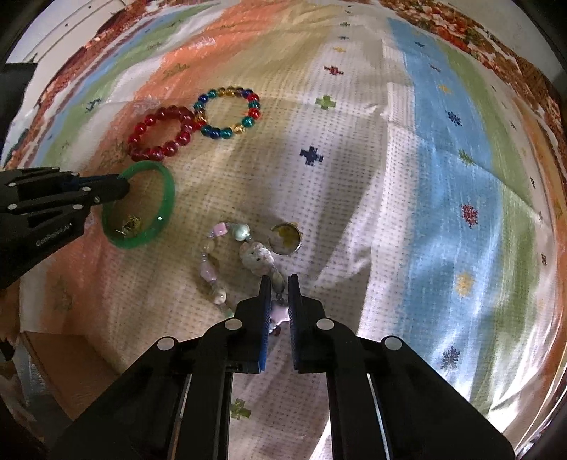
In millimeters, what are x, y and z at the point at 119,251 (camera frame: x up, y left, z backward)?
(-15, 125, -133)

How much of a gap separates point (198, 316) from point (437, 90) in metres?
0.330

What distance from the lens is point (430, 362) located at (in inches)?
4.14

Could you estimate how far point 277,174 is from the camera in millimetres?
143

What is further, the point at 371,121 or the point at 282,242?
the point at 371,121

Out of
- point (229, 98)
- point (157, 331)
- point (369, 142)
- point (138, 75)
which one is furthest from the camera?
point (138, 75)

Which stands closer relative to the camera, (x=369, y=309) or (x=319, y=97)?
(x=369, y=309)

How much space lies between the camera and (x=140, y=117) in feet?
0.563

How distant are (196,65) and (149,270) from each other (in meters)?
0.235

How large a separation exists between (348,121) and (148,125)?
0.187 meters

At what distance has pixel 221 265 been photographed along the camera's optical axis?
12.9 centimetres

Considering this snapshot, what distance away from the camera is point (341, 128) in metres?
0.151

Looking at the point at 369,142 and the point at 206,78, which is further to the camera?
the point at 206,78

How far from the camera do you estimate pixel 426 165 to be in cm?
14.2

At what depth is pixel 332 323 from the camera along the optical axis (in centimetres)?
7.5

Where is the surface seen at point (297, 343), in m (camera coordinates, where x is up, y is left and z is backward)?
(-0.039, -0.005, -0.070)

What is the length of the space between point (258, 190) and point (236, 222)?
0.025m

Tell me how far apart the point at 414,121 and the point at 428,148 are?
30 mm

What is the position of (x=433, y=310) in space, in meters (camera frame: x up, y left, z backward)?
(-0.054, -0.104, -0.116)

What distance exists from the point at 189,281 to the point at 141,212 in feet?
0.225

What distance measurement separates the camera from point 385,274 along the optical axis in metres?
0.124

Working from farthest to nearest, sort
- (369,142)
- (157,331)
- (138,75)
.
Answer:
1. (138,75)
2. (369,142)
3. (157,331)

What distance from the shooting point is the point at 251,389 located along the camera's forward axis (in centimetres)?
10.5
